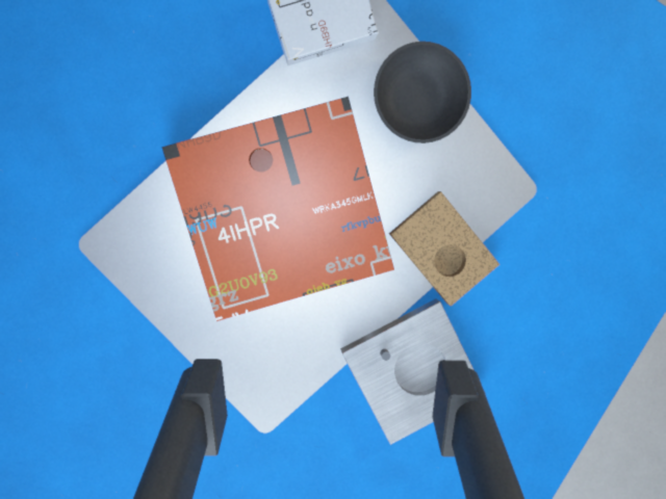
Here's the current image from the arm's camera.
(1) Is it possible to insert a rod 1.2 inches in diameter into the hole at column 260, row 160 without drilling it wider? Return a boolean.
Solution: False
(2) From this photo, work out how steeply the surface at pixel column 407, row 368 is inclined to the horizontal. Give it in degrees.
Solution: 0
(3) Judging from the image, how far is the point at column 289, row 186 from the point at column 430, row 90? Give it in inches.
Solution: 5.9
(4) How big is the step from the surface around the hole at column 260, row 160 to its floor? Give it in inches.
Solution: 0.6
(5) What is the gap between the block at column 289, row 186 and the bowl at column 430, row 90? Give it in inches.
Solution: 0.8
